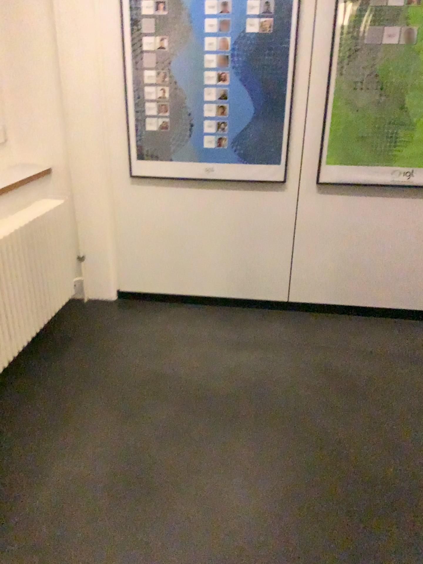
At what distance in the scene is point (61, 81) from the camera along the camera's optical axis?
8.63 feet

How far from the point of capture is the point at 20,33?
253 centimetres

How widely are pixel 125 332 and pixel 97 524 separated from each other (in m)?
1.27

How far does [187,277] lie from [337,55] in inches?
60.7

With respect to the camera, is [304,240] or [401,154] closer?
[401,154]

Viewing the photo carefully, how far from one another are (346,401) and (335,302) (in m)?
0.92

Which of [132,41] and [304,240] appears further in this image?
[304,240]

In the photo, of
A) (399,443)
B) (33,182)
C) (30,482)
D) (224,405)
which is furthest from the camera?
(33,182)

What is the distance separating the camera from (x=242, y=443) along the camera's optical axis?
1.93 meters

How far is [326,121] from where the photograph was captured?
2562mm

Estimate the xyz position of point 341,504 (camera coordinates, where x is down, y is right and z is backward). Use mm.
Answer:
(815, 466, -1670)

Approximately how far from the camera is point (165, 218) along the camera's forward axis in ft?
9.57

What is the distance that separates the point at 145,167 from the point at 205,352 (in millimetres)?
1142

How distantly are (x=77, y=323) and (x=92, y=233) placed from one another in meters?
0.59

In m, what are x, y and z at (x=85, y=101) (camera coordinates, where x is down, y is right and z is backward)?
(-0.99, -0.71, -2.67)

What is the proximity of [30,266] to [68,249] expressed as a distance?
520mm

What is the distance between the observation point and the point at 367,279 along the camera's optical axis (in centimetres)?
290

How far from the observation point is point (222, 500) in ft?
5.49

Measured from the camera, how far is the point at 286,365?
2449mm

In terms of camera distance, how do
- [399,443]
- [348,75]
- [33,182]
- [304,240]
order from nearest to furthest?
[399,443], [348,75], [33,182], [304,240]

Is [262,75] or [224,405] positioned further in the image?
[262,75]

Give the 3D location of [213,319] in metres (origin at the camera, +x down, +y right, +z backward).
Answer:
(0.27, 0.02, -2.90)

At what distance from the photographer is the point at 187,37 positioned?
96.8 inches
